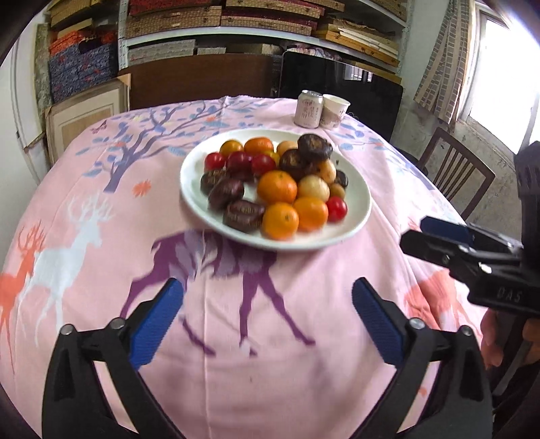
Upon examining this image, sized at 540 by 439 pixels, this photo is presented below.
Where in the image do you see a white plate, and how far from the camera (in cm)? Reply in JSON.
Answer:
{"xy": [359, 209], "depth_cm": 24.4}

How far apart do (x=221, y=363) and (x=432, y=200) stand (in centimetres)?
45.2

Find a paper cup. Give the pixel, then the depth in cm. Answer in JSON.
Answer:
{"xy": [334, 107], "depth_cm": 43.6}

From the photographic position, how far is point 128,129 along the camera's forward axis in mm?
388

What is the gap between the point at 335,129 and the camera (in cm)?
48.4

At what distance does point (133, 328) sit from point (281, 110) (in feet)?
1.963

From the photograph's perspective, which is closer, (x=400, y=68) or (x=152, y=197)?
(x=152, y=197)

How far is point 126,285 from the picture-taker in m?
0.165

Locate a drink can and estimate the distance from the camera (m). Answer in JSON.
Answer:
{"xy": [308, 109], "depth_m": 0.437}

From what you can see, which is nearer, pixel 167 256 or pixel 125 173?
pixel 167 256

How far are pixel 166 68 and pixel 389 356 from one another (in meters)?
1.303

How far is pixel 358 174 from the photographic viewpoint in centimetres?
28.9

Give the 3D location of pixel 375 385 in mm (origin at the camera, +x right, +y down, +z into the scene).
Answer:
(96, 144, 123)

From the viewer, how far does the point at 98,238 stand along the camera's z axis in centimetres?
19.0

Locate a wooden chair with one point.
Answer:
(454, 172)

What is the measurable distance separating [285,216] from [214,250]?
0.081m

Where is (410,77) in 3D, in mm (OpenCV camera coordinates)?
(1110, -1120, 1006)

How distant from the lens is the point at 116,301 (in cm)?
15.0

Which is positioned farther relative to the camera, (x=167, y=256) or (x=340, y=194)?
(x=340, y=194)

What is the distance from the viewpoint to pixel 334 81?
100.4cm

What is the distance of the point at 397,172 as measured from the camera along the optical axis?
364mm
